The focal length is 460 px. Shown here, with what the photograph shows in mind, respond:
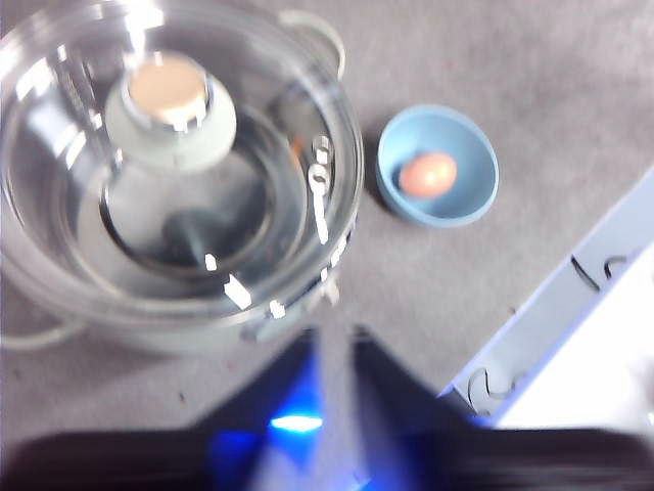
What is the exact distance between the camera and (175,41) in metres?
0.33

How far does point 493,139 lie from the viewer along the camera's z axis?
1.690 feet

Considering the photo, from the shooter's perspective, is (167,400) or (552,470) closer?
(552,470)

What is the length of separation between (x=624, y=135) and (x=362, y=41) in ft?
1.09

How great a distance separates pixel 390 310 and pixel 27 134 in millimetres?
314

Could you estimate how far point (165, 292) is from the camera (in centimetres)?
33.0

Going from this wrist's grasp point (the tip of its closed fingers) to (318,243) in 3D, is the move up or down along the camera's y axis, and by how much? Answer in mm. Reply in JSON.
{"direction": "up", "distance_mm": 28}

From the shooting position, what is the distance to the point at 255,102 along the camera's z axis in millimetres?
370

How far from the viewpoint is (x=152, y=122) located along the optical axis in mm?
242

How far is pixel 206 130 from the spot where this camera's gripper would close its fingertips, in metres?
0.18

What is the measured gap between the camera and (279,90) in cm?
35.8

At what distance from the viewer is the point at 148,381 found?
1.229 ft

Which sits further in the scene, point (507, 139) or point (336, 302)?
point (507, 139)

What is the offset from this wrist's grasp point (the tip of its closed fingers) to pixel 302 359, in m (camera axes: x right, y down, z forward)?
(-0.010, 0.010, 0.018)

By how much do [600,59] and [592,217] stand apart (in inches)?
8.65

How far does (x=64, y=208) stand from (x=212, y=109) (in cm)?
14.1

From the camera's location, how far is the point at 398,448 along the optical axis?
10.2 cm

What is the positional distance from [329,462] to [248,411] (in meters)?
0.33

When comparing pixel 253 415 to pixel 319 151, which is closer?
pixel 253 415

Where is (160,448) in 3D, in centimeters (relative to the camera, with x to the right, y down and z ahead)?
(-2.1, 2.4, 5.5)

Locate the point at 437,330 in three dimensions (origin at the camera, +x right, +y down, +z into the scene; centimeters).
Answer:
(9.8, 8.0, 43.9)

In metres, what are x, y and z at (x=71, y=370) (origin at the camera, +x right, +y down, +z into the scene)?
(-0.206, 0.098, 0.366)

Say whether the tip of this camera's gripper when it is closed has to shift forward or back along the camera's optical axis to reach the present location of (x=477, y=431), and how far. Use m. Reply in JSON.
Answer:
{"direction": "back", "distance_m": 0.062}

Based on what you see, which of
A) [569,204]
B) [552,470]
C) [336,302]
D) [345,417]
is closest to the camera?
[552,470]

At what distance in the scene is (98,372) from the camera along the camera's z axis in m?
0.37

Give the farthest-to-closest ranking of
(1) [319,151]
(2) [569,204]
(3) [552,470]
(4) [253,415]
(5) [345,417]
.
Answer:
(2) [569,204] > (5) [345,417] > (1) [319,151] > (4) [253,415] > (3) [552,470]

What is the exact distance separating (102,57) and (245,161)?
5.02 inches
